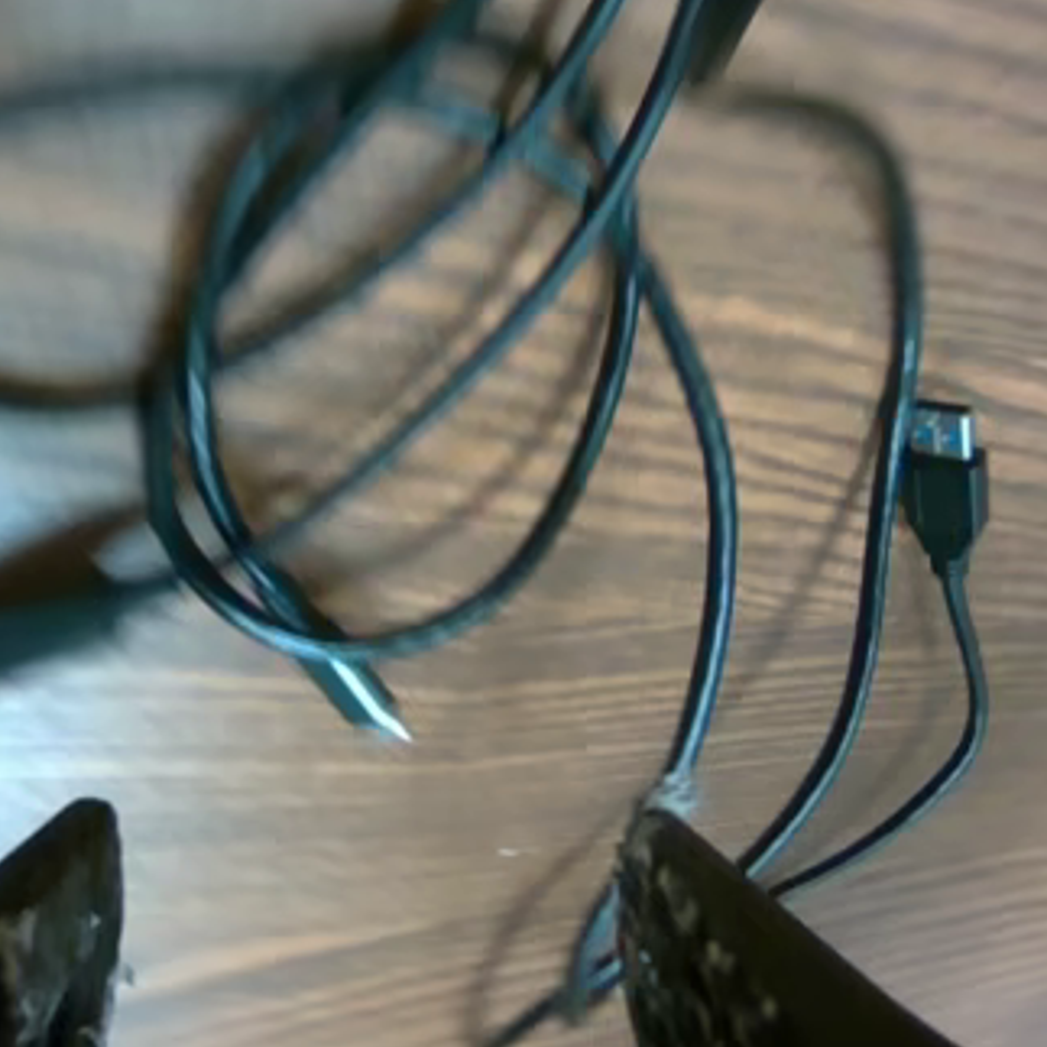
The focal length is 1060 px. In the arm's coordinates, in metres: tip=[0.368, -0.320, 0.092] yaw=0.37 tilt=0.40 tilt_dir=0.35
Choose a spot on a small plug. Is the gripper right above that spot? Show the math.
Small plug: at (944, 455)
Going straight down, the gripper lands at: (153, 445)
Gap right in the picture ≈ 0.174 m
Gap up in the picture ≈ -0.026 m
Picture right, in the arm's axes = (cos(yaw), sin(yaw)) = (cos(0.37), sin(0.37)) = (0.932, 0.362)
Picture up, in the arm's axes = (-sin(yaw), cos(yaw)) = (-0.362, 0.932)
Move = gap right × picture right + gap up × picture up = 0.174 × (0.932, 0.362) + (-0.026) × (-0.362, 0.932) = (0.172, 0.039) m
New position = tip + move = (0.368, -0.320) + (0.172, 0.039) = (0.540, -0.281) m
Length of the move = √(0.172² + 0.039²) = 0.176 m
Lined up (within 0.02 m)? 0.176 ≥ 0.02, so no
